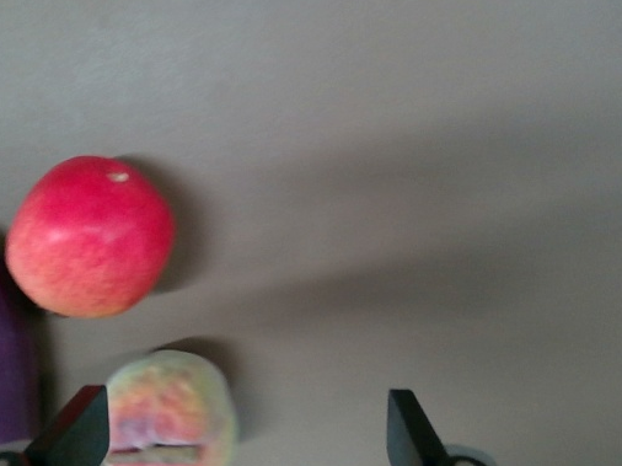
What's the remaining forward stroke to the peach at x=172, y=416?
approx. 6.7 cm
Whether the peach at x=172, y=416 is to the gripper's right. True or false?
false
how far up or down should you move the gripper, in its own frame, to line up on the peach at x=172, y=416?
down: 4.2 cm
